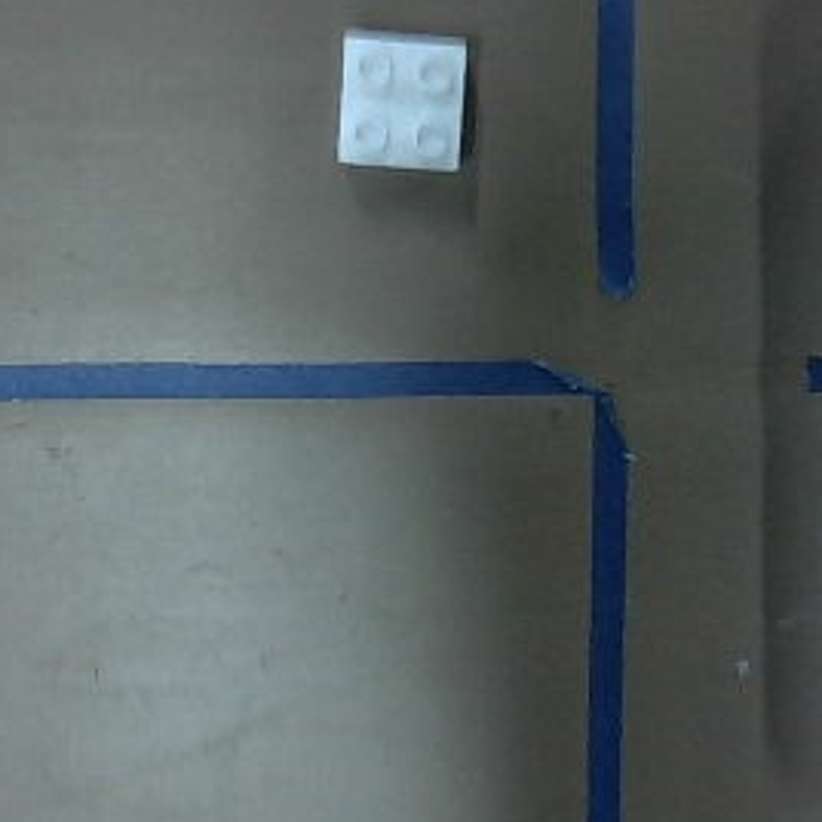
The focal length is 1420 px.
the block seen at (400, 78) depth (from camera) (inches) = 14.7
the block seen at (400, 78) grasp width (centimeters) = 3.1
